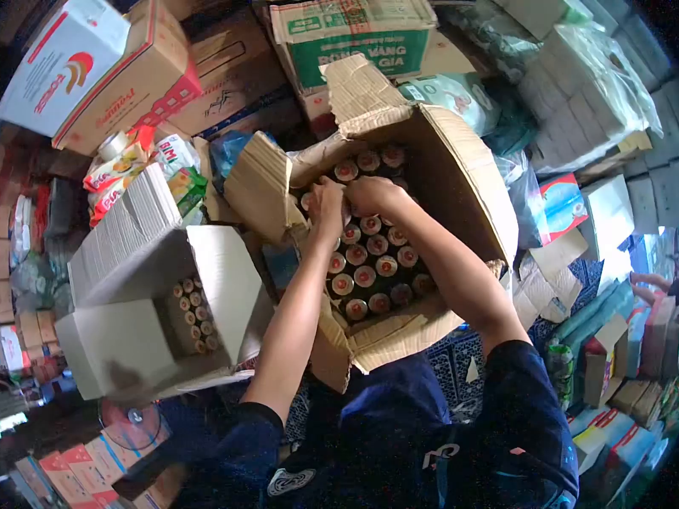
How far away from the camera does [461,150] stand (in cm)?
37.5

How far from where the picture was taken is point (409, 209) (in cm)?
34.8

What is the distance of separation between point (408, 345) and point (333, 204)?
0.263 metres

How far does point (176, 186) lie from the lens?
62.9cm

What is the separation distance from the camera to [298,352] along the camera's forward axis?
1.106 ft

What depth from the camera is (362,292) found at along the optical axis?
57.1 cm

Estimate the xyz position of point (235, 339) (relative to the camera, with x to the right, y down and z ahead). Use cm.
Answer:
(-16.8, 14.0, 38.6)

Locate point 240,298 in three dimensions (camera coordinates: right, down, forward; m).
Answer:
(-0.170, 0.076, 0.421)

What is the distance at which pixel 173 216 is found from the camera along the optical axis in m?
0.388

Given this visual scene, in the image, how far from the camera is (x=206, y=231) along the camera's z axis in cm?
40.7

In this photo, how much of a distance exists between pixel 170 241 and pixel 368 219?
2.127 ft

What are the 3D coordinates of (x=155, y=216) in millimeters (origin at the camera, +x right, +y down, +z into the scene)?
(-331, -70, 384)

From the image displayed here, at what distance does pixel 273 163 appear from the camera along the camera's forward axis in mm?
383

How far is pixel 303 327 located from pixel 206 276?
18.3cm

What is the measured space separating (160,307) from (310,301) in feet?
2.235

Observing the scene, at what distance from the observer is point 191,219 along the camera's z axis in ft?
2.288
